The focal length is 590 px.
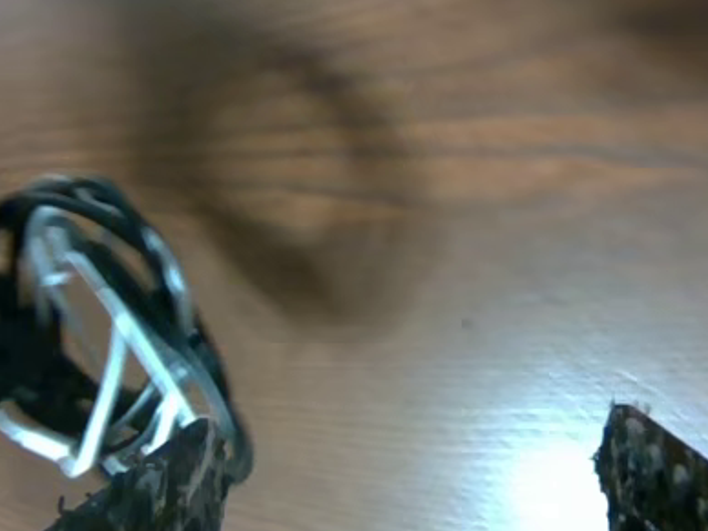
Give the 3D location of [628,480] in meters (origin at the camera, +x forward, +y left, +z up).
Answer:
(0.083, -0.040, -0.031)

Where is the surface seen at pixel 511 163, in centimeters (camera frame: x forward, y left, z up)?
(21.6, -5.9, 3.8)

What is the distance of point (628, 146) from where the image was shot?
0.636ft

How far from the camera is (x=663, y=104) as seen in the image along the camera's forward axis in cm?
18.7

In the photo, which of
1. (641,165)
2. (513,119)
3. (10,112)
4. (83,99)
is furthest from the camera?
(10,112)

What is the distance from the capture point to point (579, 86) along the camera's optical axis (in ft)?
0.66

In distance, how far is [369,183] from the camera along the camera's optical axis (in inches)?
9.79

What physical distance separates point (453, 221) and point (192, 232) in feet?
0.47

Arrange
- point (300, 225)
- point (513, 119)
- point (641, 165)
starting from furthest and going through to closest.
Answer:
1. point (300, 225)
2. point (513, 119)
3. point (641, 165)

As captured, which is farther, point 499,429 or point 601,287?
point 499,429

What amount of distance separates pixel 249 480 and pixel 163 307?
14.2 centimetres

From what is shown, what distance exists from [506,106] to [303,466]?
183 mm

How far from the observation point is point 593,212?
202 millimetres

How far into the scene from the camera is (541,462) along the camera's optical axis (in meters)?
0.22

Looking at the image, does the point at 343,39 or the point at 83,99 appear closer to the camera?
the point at 343,39

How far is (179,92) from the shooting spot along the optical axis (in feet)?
0.99

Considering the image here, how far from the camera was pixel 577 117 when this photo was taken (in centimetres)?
20.2

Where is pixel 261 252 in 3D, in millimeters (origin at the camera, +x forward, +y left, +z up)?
(282, 42, 6)

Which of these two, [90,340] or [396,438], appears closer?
[396,438]

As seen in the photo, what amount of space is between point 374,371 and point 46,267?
0.13 metres

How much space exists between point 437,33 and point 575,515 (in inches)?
7.47

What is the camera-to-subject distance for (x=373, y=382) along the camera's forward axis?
0.26 meters

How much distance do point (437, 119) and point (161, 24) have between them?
164 millimetres
